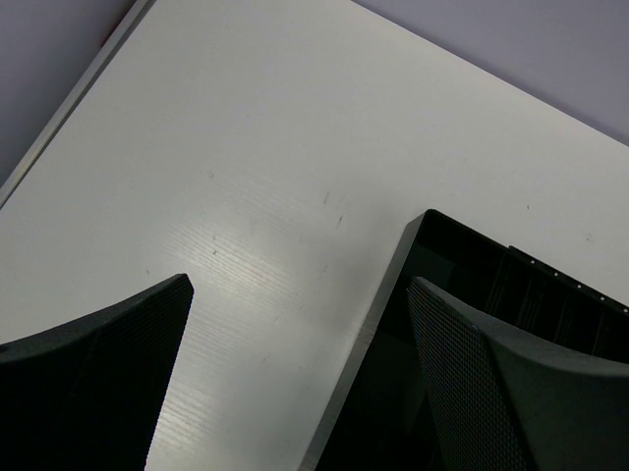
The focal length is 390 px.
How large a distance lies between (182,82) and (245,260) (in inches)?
8.23

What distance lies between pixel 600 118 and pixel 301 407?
19.46 inches

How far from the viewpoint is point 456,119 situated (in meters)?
0.453

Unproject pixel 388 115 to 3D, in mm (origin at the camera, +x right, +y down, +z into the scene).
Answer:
(87, -142, 442)

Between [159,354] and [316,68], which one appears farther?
[316,68]

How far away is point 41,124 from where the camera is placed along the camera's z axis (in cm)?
43.2

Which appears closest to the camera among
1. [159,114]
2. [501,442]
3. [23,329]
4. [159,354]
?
[501,442]

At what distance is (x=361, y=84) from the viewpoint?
0.446 m

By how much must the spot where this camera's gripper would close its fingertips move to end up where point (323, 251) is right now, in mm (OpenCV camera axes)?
(17, -4, 247)

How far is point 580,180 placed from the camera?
0.459 m

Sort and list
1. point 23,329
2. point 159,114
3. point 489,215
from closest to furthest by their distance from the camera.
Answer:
point 23,329 → point 159,114 → point 489,215

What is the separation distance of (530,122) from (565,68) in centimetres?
6.5

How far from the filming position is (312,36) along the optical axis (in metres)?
0.452

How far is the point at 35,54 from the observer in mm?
392

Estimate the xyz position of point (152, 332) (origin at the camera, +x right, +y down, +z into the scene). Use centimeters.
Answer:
(-4.9, 2.9, 11.7)

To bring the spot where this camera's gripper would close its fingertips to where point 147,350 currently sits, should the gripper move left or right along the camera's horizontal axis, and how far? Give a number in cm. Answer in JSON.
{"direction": "left", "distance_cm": 4.3}

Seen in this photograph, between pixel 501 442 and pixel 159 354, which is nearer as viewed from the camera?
pixel 501 442

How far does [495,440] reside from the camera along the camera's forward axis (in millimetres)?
76

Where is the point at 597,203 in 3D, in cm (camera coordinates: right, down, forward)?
(34.0, -4.1, 45.5)

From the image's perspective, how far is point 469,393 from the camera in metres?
0.090

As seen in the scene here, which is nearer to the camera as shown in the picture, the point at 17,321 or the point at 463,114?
the point at 17,321

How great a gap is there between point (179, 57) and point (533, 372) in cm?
46.2

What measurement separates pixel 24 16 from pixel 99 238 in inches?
8.79

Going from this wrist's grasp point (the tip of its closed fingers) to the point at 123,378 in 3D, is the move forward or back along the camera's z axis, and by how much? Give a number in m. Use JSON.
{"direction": "back", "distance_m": 0.049}

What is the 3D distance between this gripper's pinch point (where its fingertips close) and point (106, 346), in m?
0.073

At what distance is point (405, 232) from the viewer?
0.411 m

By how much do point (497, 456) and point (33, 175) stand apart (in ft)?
1.458
